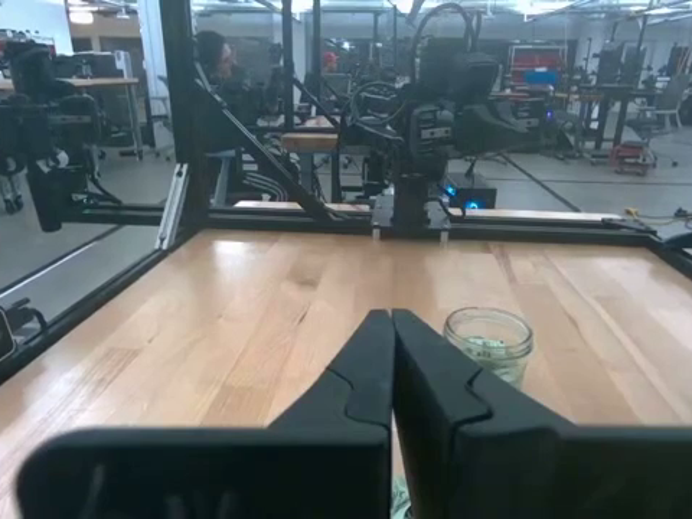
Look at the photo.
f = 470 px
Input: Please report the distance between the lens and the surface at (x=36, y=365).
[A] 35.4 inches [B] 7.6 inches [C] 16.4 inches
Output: [C] 16.4 inches
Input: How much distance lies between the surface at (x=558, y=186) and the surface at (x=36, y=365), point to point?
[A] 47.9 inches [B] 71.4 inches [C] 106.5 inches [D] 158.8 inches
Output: [D] 158.8 inches
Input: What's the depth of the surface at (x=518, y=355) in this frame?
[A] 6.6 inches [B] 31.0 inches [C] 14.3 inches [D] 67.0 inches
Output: [C] 14.3 inches
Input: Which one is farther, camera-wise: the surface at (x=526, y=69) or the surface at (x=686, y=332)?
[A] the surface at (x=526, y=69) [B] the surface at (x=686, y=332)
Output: [A] the surface at (x=526, y=69)
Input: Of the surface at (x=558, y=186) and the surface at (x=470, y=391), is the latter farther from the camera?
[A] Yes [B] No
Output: [B] No
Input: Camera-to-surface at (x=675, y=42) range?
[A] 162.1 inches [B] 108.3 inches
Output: [A] 162.1 inches
